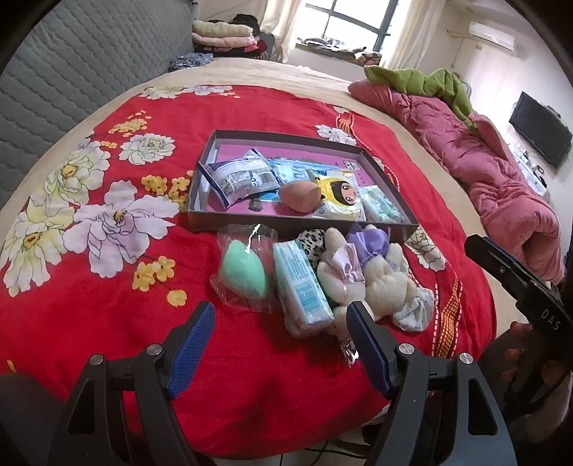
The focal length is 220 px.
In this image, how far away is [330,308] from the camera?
162 mm

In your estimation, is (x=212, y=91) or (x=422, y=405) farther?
(x=212, y=91)

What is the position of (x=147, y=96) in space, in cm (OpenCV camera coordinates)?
(-38.6, -42.6, 43.7)

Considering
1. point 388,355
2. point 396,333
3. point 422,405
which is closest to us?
point 422,405

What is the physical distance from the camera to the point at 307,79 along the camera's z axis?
1017 millimetres

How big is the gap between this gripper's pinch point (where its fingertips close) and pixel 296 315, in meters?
0.04

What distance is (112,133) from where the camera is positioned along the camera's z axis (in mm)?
311

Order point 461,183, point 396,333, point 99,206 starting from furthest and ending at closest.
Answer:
point 461,183, point 99,206, point 396,333

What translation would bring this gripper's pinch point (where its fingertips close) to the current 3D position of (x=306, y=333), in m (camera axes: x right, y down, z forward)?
(0.019, 0.036, 0.037)

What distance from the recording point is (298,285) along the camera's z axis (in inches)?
6.70

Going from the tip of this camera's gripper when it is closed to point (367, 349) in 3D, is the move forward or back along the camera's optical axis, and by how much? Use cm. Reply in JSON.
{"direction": "back", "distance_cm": 4.6}

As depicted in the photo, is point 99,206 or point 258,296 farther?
point 99,206

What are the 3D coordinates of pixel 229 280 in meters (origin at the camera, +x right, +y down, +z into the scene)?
(-0.045, 0.029, 0.184)

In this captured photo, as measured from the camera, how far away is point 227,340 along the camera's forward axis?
6.85 inches

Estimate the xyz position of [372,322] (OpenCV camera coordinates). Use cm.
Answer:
(4.2, 3.6, 9.4)

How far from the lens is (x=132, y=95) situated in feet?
1.59

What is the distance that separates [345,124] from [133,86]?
85.9 centimetres

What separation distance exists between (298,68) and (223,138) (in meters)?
1.44

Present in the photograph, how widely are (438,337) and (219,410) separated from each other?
25.3 cm

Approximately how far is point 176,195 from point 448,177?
2.739 ft

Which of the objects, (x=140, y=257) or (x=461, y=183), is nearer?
(x=140, y=257)

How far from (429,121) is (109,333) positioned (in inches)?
46.20

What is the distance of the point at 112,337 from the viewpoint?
0.14 meters

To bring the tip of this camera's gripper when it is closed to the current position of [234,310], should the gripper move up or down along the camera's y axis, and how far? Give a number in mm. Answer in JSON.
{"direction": "down", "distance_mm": 24}

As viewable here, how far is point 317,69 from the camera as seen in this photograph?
2.12 metres

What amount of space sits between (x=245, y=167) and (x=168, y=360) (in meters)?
0.24

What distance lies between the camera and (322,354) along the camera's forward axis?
0.18 meters
